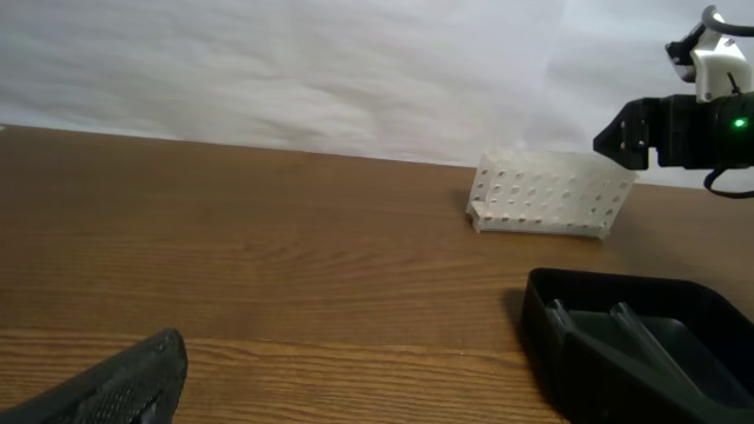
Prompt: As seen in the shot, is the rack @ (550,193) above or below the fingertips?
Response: above

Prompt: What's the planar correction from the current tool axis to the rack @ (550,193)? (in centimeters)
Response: 20.7 right, then 10.7 down

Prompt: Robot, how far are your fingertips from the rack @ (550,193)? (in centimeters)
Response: 42.5

